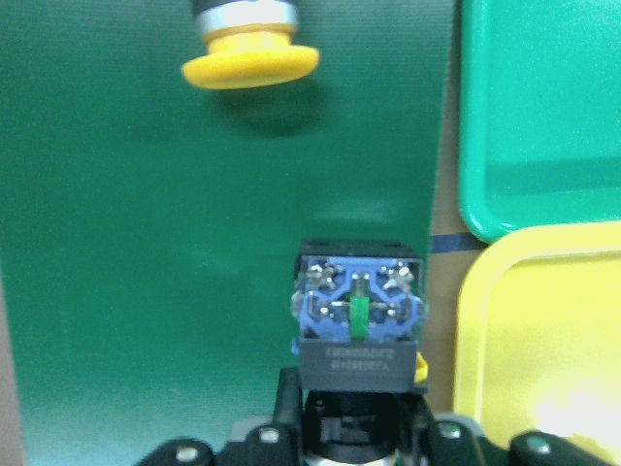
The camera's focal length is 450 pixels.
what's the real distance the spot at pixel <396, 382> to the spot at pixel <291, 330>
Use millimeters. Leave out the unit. 51
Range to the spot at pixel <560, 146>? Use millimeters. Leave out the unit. 229
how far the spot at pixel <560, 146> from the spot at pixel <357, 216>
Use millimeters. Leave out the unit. 137
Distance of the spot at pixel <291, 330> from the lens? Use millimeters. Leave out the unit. 165
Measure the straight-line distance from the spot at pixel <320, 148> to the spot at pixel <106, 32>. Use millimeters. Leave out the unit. 75
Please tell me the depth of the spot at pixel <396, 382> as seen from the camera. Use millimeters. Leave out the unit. 124
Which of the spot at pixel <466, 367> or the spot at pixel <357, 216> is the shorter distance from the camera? spot at pixel <357, 216>
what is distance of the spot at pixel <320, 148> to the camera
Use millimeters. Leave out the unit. 151
